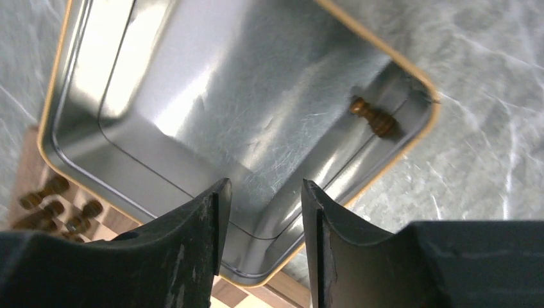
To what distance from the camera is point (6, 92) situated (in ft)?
0.786

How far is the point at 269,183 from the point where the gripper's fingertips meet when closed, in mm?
74

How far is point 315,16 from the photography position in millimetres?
167

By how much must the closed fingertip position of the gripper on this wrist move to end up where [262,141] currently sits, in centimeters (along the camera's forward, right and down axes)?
(5.9, -0.5, -2.7)

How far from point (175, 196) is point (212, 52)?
12.3cm

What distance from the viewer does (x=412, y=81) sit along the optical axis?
0.555 ft

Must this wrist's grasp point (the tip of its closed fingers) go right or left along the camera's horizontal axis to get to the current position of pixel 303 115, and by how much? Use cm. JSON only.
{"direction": "right", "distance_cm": 2.4}

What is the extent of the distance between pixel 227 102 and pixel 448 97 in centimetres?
14.7

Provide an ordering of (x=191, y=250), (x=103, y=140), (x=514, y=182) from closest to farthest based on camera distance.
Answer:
(x=191, y=250) < (x=514, y=182) < (x=103, y=140)

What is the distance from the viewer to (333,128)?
0.195 metres

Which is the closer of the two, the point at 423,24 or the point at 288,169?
the point at 423,24

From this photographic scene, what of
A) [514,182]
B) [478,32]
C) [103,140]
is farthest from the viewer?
[103,140]

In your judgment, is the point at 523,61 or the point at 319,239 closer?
the point at 319,239

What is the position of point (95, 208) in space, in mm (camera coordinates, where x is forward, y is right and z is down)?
(236, -155, 48)

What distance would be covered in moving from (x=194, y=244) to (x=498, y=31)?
19.2cm

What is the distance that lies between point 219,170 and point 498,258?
20.7 cm

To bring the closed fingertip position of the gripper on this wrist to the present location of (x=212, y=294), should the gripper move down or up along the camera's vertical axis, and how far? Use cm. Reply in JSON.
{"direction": "down", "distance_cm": 11.6}

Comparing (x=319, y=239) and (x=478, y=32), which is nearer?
(x=319, y=239)

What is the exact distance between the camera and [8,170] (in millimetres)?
281

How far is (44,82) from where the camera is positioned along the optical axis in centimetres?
22.8

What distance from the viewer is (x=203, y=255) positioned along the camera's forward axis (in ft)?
0.344

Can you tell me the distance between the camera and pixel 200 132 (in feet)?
0.707

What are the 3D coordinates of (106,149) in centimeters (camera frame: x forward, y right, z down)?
(22.7, -14.0, -0.2)

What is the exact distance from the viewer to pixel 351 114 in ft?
0.616

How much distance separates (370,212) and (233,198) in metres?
0.112

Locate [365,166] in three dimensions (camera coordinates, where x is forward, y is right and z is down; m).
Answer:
(0.185, 0.059, 0.009)

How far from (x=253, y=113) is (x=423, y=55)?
0.115 meters
